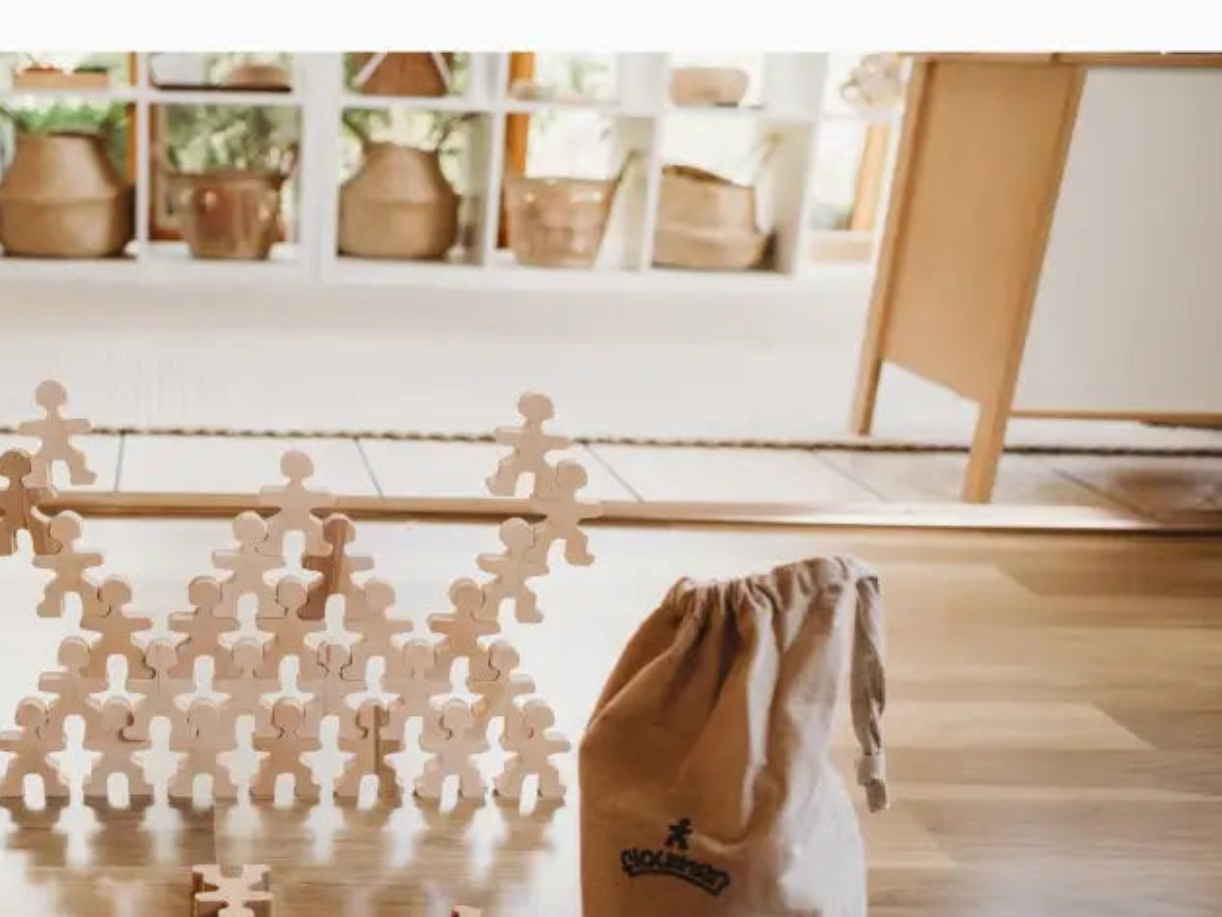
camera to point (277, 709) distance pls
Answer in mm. 1547mm
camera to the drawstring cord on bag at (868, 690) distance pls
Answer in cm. 128.4cm
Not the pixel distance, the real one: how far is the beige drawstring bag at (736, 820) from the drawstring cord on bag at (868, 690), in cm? 9.8cm
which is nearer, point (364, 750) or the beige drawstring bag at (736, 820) the beige drawstring bag at (736, 820)
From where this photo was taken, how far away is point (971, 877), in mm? 1505mm
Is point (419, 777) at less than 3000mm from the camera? yes
